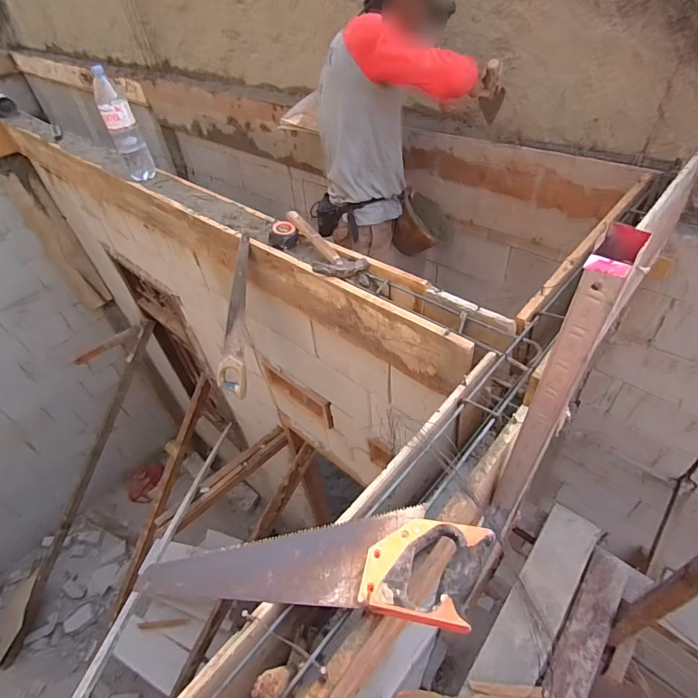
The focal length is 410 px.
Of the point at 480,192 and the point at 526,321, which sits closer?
the point at 526,321

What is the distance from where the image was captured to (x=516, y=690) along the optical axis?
45.03 inches

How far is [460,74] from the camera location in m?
0.981

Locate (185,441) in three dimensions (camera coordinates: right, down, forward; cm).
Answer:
(-94.8, 53.5, 240.0)

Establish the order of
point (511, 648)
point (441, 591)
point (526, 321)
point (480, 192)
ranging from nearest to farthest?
point (441, 591), point (526, 321), point (511, 648), point (480, 192)

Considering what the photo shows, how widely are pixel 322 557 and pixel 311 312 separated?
0.683 metres

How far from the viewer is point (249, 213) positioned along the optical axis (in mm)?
1191

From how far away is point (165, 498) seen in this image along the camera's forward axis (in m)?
2.373

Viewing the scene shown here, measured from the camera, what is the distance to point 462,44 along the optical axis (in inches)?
56.31

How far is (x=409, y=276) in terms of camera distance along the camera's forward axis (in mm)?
913

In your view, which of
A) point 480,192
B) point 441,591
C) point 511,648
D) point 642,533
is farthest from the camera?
point 642,533

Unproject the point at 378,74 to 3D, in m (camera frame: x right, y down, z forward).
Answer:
(0.079, -0.736, 1.110)

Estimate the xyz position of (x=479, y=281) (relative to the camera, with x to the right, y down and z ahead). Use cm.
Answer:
(56.3, -28.9, 178.1)

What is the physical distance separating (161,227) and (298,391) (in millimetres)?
775

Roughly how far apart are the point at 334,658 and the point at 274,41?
227.8 centimetres

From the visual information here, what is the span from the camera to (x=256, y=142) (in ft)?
7.730

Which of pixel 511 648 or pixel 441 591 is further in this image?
pixel 511 648

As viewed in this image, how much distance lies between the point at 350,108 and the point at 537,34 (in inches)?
25.24

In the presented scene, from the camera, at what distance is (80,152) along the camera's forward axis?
174.0cm

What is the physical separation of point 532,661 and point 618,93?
168.1cm

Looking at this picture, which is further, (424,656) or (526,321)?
(424,656)

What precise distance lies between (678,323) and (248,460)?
1.689 m

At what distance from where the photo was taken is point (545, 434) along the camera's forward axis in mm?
532
